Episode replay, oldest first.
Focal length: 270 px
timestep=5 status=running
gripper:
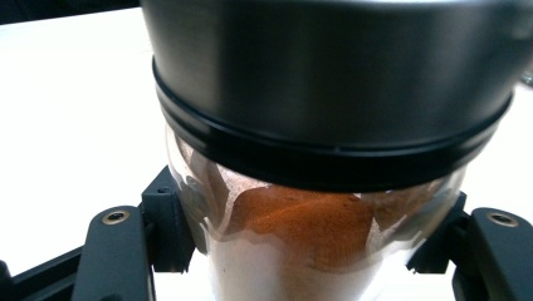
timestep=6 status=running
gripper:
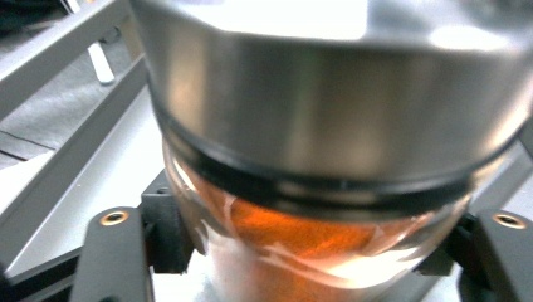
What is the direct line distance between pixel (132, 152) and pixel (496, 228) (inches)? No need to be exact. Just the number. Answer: 7
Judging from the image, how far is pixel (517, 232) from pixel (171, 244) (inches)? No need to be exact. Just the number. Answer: 3
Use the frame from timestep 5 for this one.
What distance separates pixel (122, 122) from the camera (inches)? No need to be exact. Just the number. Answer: 9
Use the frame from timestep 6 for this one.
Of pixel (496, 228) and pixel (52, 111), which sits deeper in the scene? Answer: pixel (52, 111)
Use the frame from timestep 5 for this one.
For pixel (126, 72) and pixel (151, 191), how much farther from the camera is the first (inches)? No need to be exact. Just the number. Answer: 9
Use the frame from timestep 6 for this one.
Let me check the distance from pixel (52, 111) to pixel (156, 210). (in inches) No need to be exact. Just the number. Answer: 70
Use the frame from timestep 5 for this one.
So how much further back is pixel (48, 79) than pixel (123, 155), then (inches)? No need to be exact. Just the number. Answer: 3
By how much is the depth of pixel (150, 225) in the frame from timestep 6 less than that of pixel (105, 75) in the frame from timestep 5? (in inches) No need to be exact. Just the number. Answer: 9
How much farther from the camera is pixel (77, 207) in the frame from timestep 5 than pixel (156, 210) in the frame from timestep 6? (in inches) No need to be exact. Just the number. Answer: 4
